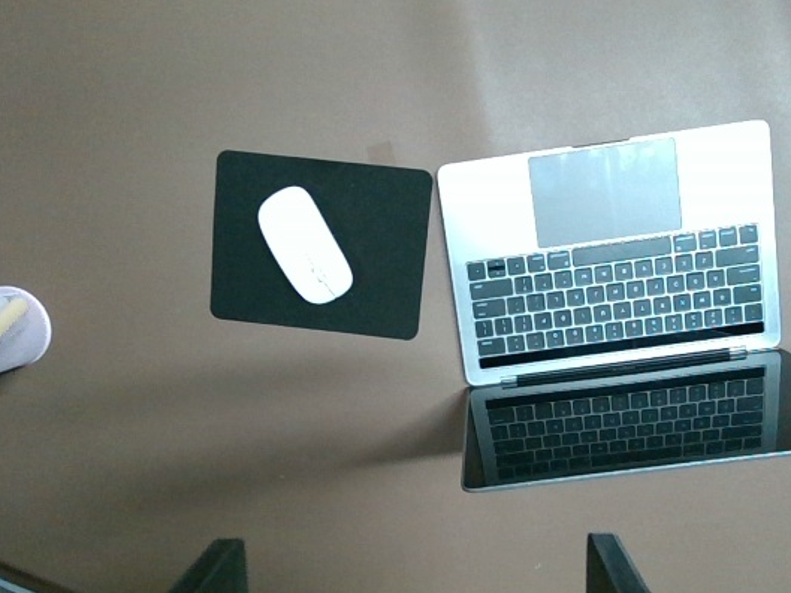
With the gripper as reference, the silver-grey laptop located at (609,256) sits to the right.
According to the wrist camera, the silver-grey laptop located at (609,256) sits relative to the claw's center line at 9.8 centimeters up.
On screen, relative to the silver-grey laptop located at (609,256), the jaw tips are lower.
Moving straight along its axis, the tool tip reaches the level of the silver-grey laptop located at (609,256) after 38.9 centimeters.
